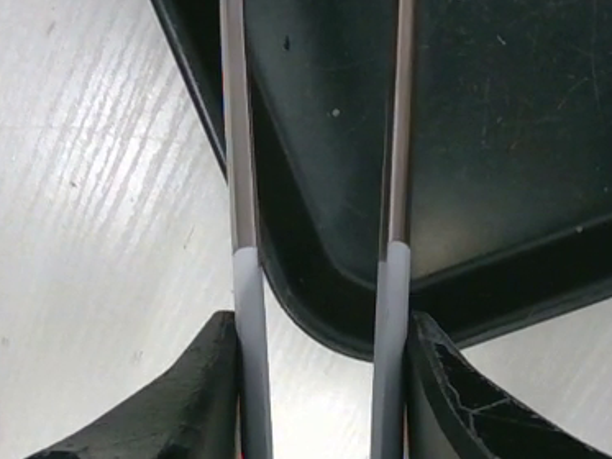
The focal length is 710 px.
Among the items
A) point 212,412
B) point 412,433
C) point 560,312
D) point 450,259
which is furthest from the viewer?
point 450,259

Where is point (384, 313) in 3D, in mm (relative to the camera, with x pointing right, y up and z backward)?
(15, -16, -132)

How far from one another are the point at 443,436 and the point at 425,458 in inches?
0.73

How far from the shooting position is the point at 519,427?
0.085m

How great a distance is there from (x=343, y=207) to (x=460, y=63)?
5.5cm

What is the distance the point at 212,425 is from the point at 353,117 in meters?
0.131

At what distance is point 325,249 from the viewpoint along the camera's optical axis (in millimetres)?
219

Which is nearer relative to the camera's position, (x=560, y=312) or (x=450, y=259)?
(x=560, y=312)

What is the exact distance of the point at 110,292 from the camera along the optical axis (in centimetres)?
22.7

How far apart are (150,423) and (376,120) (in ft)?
0.465

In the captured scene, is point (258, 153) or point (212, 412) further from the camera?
point (258, 153)

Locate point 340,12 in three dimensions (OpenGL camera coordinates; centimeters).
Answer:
(1.0, 6.2, -20.5)

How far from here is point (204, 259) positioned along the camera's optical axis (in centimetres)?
22.4

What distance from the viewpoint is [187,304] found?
22.7 cm

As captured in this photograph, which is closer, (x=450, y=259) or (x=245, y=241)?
(x=245, y=241)

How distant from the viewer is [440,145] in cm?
21.2

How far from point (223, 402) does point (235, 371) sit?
0.013 meters

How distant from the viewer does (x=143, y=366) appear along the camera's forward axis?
233 millimetres

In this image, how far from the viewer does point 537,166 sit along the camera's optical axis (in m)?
0.212

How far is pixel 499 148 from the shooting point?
0.211 metres

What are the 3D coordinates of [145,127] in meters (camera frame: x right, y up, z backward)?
(-0.048, 0.031, -0.215)

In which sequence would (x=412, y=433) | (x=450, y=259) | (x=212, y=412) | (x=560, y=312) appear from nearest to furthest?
(x=212, y=412)
(x=412, y=433)
(x=560, y=312)
(x=450, y=259)

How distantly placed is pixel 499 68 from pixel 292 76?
0.199ft
